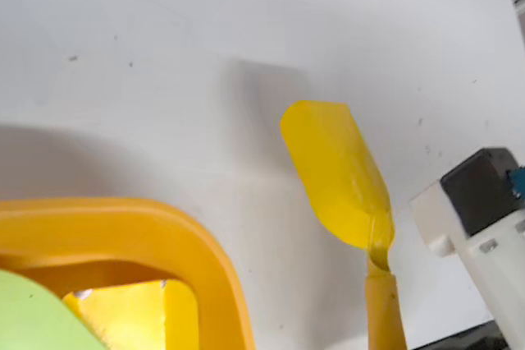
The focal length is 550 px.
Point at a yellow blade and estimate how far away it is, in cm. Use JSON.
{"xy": [332, 157], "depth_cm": 30.5}
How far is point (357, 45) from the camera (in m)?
0.48
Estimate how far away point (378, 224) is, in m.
0.31
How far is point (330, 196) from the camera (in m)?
0.30
